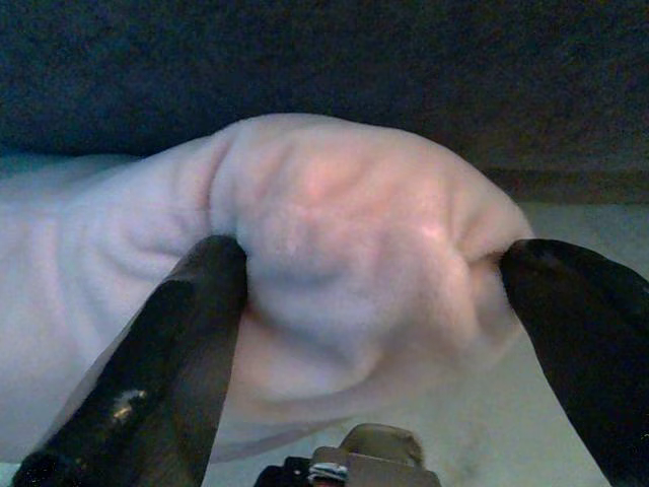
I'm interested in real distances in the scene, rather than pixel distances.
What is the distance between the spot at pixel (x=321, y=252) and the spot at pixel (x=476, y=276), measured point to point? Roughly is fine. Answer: The distance is about 0.04 m.
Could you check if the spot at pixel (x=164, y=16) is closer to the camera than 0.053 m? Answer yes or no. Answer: no
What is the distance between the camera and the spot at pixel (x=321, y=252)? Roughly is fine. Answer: About 0.08 m from the camera.
